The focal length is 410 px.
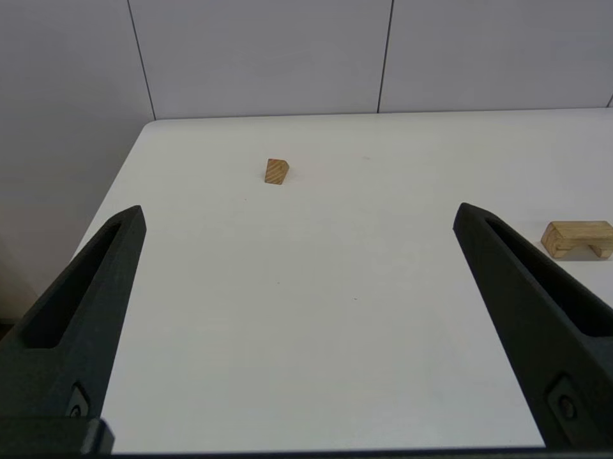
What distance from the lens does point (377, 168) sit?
1.982ft

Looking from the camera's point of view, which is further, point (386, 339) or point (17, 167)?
point (17, 167)

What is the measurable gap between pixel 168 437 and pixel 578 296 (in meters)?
0.306

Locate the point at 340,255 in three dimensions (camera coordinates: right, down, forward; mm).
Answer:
(37, 30, 464)

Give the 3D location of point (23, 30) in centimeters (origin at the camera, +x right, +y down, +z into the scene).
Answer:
(-44.4, -31.3, 61.4)

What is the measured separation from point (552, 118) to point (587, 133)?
2.37 inches

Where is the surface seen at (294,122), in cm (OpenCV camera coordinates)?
(-2.2, -18.7, 72.1)

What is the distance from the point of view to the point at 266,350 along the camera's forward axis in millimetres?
367

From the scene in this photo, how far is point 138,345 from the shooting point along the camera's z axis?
36.6 centimetres

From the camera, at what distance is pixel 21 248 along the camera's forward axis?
90.6 cm

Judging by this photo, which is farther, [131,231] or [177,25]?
[177,25]

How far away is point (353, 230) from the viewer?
1.634ft

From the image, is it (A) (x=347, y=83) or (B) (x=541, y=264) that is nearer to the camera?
(B) (x=541, y=264)

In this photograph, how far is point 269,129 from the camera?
27.52 inches

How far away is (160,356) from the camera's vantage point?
0.357 m

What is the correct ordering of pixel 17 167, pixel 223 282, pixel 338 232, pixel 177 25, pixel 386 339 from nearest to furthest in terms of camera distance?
pixel 386 339
pixel 223 282
pixel 338 232
pixel 177 25
pixel 17 167

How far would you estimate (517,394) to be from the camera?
34.3 centimetres

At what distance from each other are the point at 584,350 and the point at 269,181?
513 millimetres

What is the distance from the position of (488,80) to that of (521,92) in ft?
0.225

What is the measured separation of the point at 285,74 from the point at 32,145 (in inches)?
19.49

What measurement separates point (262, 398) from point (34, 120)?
0.681 meters

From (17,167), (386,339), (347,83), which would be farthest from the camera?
(17,167)

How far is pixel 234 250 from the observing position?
0.467 m
